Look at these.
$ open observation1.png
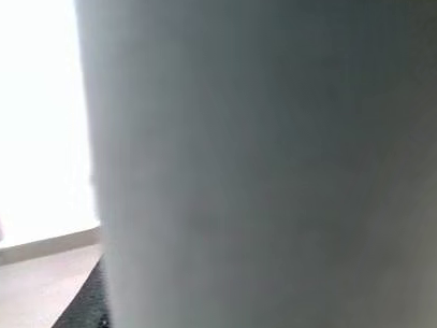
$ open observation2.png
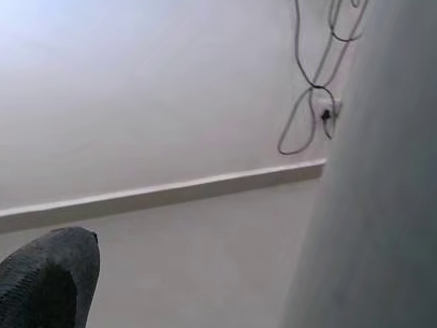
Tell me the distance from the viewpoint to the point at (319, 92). Roughly 145.6cm
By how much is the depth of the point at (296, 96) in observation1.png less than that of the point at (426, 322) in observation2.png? 2.3cm
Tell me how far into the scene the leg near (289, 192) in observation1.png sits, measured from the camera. Roughly 4.6cm
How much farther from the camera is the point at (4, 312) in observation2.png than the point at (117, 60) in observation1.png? 2.3cm
